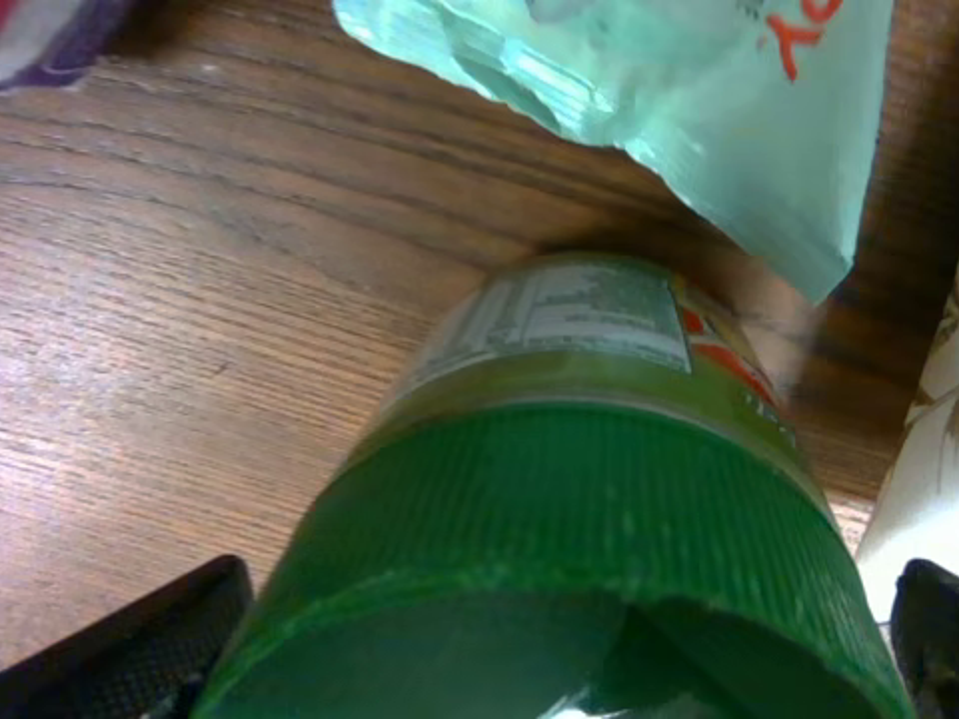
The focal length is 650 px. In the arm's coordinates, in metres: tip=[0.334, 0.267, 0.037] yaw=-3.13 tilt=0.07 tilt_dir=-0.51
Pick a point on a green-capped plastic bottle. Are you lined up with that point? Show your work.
Green-capped plastic bottle: pixel (564, 560)
Spot straight below the gripper: (578, 441)
Gap right in the image ≈ 0.002 m
Gap up in the image ≈ 0.035 m (as if seen from straight overhead; perspective puts the point's pixel below the landing spot)
Image right, in the arm's axes = (cos(yaw), sin(yaw)) = (cos(-3.13), sin(-3.13)) = (-1.000, -0.012)
Image up, in the arm's axes = (-sin(yaw), cos(yaw)) = (0.012, -1.000)
Move = gap right * image right + gap up * image up = 0.002 * (-1.000, -0.012) + 0.035 * (0.012, -1.000) = (-0.002, -0.035) m
Target = tip + move = (0.334, 0.267) + (-0.002, -0.035) = (0.332, 0.232) m
Distance to move = sqrt((-0.002)^2 + (-0.035)^2) = 0.035 m
Lined up (within 0.02 m)? 0.035 >= 0.02, so no
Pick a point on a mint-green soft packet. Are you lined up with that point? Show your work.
Mint-green soft packet: pixel (724, 86)
Spot straight below the gripper: (578, 441)
Gap right in the image ≈ 0.018 m
Gap up in the image ≈ 0.069 m
Image right, in the arm's axes = (cos(yaw), sin(yaw)) = (cos(-3.13), sin(-3.13)) = (-1.000, -0.012)
Image up, in the arm's axes = (-sin(yaw), cos(yaw)) = (0.012, -1.000)
Move = gap right * image right + gap up * image up = 0.018 * (-1.000, -0.012) + 0.069 * (0.012, -1.000) = (-0.017, -0.069) m
Target = tip + move = (0.334, 0.267) + (-0.017, -0.069) = (0.317, 0.198) m
Distance to move = sqrt((-0.017)^2 + (-0.069)^2) = 0.071 m
Lined up (within 0.02 m)? 0.071 >= 0.02, so no
